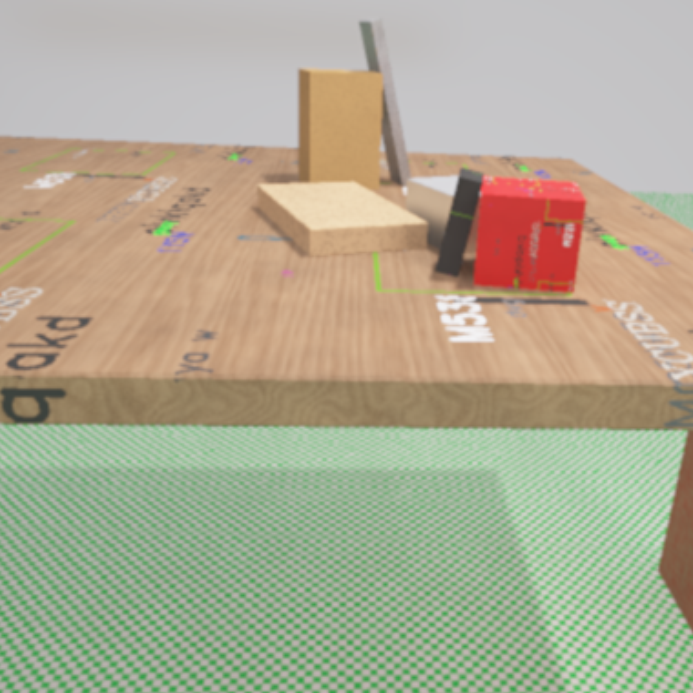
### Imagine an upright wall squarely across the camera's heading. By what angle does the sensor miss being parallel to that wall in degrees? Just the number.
23

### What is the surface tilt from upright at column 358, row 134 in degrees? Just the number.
0

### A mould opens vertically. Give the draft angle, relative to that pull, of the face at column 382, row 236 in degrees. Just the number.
1

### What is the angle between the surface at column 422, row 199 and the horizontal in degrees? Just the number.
90

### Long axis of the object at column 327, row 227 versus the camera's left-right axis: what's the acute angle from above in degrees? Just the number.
71

